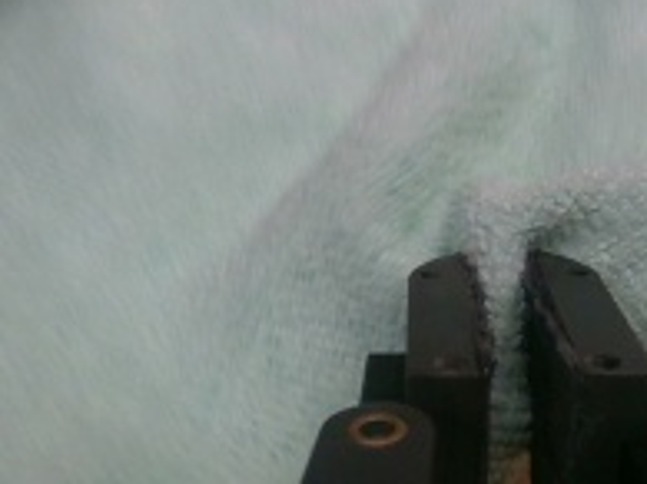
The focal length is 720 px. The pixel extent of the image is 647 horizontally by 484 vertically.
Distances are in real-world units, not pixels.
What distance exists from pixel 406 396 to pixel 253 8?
0.420ft

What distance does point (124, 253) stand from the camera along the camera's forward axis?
13.9 centimetres

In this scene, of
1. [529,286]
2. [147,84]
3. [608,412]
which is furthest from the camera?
[147,84]

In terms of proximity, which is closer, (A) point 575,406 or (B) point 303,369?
(A) point 575,406

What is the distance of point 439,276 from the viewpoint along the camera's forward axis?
97 mm

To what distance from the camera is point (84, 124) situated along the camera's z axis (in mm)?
169

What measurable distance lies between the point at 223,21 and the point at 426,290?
0.11 meters

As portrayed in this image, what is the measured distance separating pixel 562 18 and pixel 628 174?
0.06m

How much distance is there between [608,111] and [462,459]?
88 mm

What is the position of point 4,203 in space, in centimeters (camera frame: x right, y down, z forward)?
(-6.5, -0.8, 16.1)

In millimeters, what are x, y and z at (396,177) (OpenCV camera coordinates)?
(14, -12, 129)

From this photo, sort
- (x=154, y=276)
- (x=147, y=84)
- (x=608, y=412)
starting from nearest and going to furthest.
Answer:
(x=608, y=412) → (x=154, y=276) → (x=147, y=84)

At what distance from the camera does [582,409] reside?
0.07 metres

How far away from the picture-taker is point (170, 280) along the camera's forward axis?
0.13 metres

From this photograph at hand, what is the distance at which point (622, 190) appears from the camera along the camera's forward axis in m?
0.10

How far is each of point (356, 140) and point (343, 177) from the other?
0.038 ft

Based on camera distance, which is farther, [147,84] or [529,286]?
[147,84]

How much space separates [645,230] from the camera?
0.10 metres

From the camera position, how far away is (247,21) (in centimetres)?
17.7

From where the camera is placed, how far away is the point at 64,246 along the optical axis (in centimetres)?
14.7

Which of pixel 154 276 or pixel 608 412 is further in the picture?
pixel 154 276

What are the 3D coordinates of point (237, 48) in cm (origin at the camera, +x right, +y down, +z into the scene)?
(-1.9, -4.5, 17.3)

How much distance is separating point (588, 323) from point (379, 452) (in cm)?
3.1
